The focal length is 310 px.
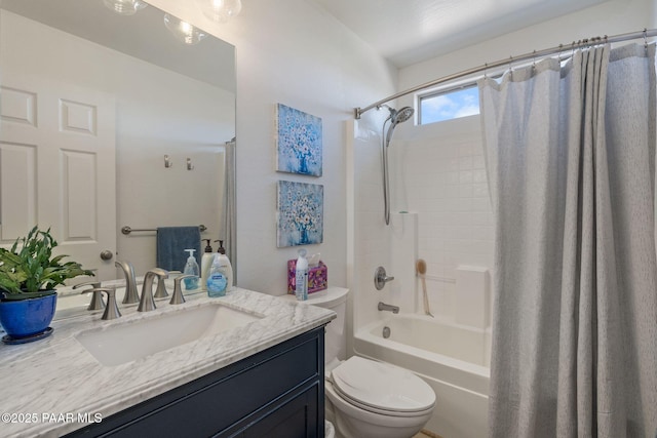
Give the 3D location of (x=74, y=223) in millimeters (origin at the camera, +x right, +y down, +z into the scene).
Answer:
(-855, 14, 1026)

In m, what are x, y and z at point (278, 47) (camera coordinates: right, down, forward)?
(-0.28, -0.95, 1.69)

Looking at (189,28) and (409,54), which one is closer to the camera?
(189,28)

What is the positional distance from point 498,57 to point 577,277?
5.69ft

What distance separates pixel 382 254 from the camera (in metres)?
2.47

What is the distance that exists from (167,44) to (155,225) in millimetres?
760

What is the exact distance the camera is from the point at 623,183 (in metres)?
1.27

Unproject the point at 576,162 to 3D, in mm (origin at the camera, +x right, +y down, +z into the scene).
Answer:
(1077, -245, 1325)

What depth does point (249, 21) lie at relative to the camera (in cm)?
156

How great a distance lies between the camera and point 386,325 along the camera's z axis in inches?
91.4

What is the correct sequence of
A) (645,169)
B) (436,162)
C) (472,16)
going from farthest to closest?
(436,162)
(472,16)
(645,169)

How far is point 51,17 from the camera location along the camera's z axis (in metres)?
1.00

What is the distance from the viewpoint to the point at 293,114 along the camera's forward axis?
1.75 meters

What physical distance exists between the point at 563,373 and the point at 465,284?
1024 millimetres

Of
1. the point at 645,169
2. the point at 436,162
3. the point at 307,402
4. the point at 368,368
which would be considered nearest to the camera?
the point at 307,402

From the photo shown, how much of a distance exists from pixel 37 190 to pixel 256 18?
1.26 meters

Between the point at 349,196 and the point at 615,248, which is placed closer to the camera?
the point at 615,248

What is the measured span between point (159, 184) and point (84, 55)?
0.49m

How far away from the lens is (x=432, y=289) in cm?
255

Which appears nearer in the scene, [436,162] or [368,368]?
[368,368]

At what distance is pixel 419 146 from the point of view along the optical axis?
2.62 m

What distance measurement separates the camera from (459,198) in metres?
2.42

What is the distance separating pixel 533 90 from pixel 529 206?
56 cm
